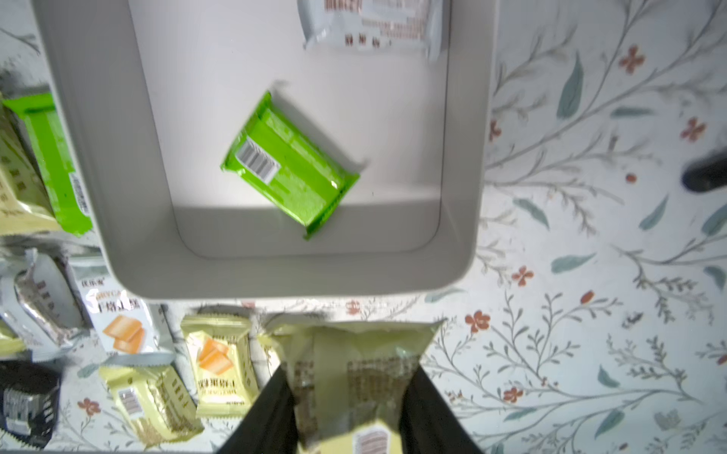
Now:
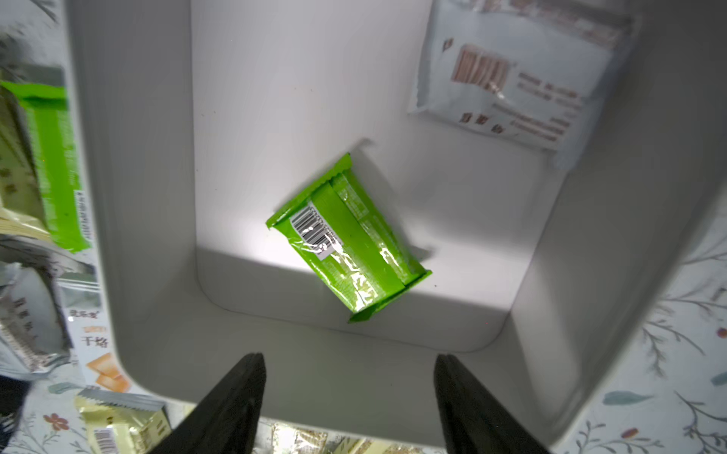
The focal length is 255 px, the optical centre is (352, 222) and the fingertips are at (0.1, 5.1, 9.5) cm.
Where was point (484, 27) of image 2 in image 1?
out of view
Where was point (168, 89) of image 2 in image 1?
[122, 71]
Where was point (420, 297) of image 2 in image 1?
[363, 207]
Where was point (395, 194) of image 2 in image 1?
[320, 123]
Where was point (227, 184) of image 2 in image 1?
[186, 145]
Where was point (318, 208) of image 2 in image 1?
[254, 140]
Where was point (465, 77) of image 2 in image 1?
[332, 3]
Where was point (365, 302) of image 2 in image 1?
[312, 214]
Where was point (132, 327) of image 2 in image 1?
[124, 256]
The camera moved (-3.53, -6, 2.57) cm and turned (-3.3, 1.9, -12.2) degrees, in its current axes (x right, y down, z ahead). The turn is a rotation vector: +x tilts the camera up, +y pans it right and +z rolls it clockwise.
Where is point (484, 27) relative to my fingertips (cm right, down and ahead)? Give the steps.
In image 1: out of view, so can't triangulate
Depth ≈ 9.6 cm
Right of the camera ≈ 5.0 cm
Down from the camera ≈ -6.9 cm
Offset = (right, down, depth) - fingertips = (5.0, -6.9, 9.6) - (0.1, 5.1, 9.5) = (4.9, -12.0, 0.1) cm
Would the fingertips close on that exact spot? no
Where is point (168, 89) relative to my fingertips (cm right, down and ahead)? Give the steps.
In image 1: (122, 71)
Lens distortion: small
Corrected for the turn = (122, 71) rotated by (3.3, -1.9, 12.2) degrees = (138, -5)
Disparity in y = -5 - 89 = -94 px
Pixels from centre = -5 - 222 = -227 px
Depth = (focal length * move down - pixels from centre * move ahead) / disparity = (255 * (-6) - (-227) * 2.57) / (-94) = (-1530 - (-583.39)) / (-94) = -946.61 / (-94) = 10.1 cm
Right of the camera ≈ -7.3 cm
Down from the camera ≈ -4.9 cm
Offset = (right, down, depth) - fingertips = (-7.3, -4.9, 10.1) - (0.1, 5.1, 9.5) = (-7.4, -10.0, 0.6) cm
Would the fingertips close on that exact spot? no
